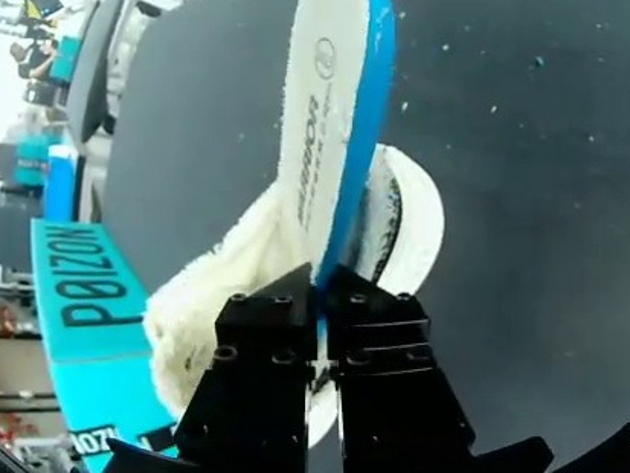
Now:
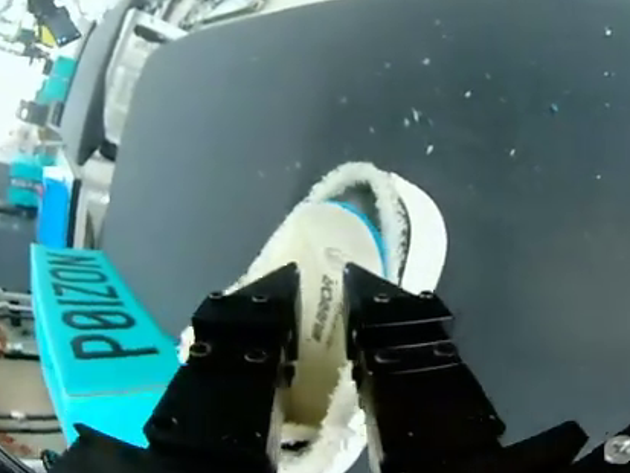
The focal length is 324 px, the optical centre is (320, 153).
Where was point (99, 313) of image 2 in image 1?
[92, 283]
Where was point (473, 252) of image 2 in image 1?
[457, 217]
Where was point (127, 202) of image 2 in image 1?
[124, 173]
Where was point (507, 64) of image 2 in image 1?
[495, 18]
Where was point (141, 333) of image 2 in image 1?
[131, 301]
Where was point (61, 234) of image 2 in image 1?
[67, 210]
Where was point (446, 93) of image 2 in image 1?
[430, 49]
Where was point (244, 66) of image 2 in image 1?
[234, 31]
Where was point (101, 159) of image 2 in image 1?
[104, 134]
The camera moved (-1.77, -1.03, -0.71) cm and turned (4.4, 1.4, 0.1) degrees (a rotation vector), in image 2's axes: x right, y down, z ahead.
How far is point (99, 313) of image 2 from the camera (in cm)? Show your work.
Match in image 1: (92, 283)
Lens distortion: too large to triangulate
Depth ≈ 30.0 cm
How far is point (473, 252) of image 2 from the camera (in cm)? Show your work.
Match in image 1: (457, 217)
Lens distortion: too large to triangulate
Depth ≈ 15.6 cm
